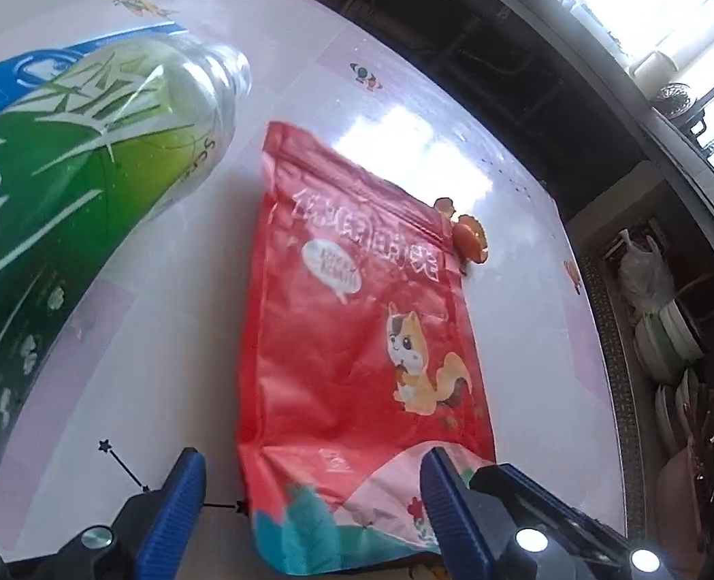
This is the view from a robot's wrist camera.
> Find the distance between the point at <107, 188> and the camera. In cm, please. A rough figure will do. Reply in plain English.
The estimated depth of the point at <107, 188> from the camera is 9 cm.
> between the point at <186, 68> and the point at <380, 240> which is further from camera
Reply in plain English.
Comparing how far the point at <186, 68> and the point at <380, 240> are from the camera, the farther is the point at <380, 240>.
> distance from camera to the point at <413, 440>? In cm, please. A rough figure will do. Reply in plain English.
The estimated depth of the point at <413, 440> from the camera is 15 cm.
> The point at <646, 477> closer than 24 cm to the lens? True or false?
false
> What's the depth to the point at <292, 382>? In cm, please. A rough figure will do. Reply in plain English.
Along the camera's viewing axis, the point at <292, 382> is 13 cm out.
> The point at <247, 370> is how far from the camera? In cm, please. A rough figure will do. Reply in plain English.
From the viewpoint of this photo, the point at <247, 370> is 12 cm away.
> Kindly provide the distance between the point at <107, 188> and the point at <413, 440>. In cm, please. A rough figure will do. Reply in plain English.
Going straight from the point at <107, 188> to the point at <413, 440> covers 13 cm.
